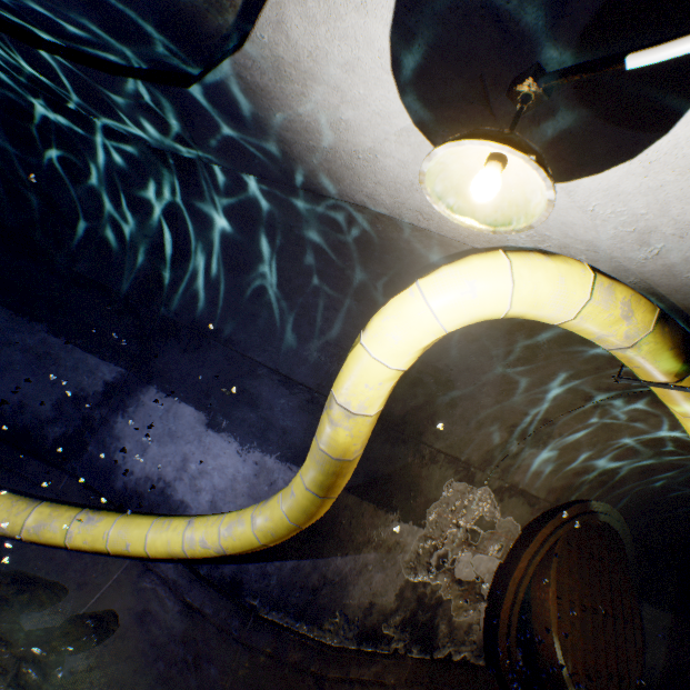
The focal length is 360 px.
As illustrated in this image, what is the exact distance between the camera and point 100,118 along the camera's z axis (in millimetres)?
3562

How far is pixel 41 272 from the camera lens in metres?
5.16

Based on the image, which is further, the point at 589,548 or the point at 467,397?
the point at 589,548

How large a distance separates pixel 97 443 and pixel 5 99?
4304mm

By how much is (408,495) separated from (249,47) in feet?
14.2

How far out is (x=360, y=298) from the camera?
12.3 feet

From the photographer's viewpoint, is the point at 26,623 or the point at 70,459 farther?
the point at 70,459

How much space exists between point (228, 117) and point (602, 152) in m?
2.30

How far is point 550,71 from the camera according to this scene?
4.23ft

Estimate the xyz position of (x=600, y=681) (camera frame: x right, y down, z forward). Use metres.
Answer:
(3.51, 4.63, 4.84)

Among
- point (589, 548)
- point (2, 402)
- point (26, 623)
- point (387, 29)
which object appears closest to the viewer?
point (387, 29)

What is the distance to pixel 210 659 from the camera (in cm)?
362

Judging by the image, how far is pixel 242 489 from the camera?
4.32 metres

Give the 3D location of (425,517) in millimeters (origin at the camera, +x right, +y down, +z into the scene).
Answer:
(1000, 2157, 4435)

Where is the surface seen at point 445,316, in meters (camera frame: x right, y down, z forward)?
(0.62, -0.18, 2.19)

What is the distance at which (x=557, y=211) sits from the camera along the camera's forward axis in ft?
6.26

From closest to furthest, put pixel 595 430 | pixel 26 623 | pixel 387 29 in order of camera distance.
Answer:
pixel 387 29 → pixel 26 623 → pixel 595 430

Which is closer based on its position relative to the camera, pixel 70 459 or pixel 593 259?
pixel 593 259

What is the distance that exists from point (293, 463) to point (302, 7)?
13.1ft

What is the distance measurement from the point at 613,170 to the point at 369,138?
1.23m

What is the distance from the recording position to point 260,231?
3.97 metres

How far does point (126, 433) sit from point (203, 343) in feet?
5.43

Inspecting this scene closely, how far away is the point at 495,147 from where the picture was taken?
1.07 metres
